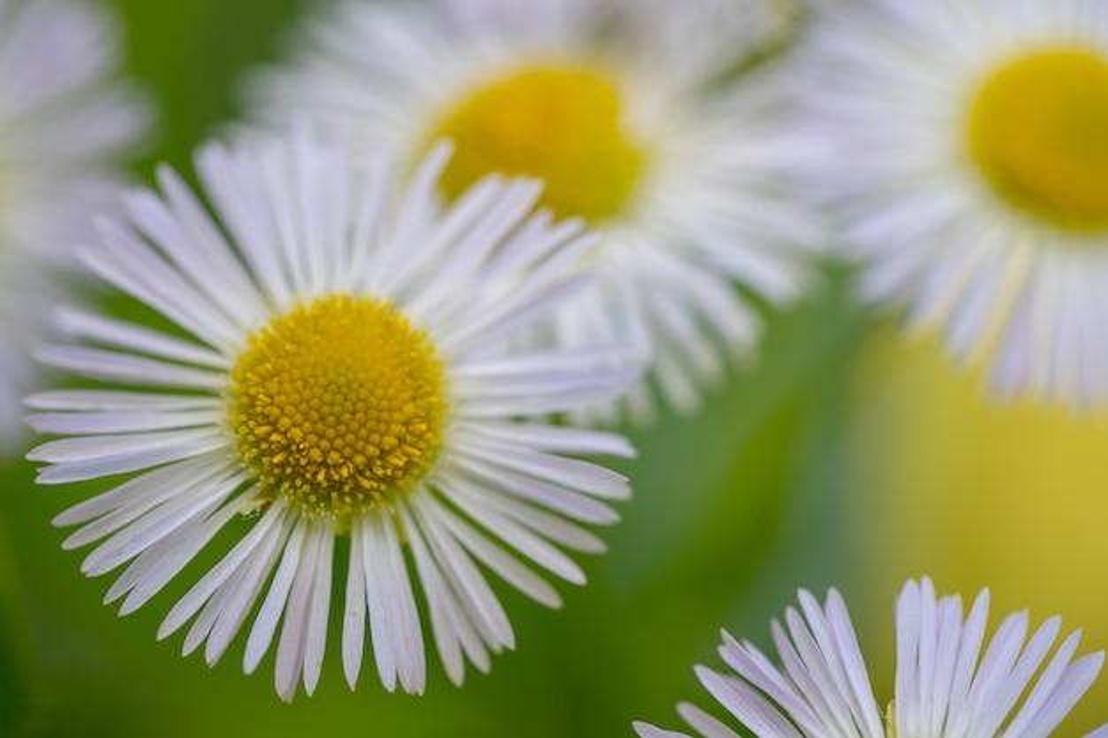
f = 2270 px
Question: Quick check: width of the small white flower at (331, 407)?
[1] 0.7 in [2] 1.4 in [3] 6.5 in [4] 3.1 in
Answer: [1] 0.7 in

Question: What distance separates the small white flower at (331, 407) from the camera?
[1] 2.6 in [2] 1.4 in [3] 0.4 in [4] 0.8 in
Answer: [1] 2.6 in

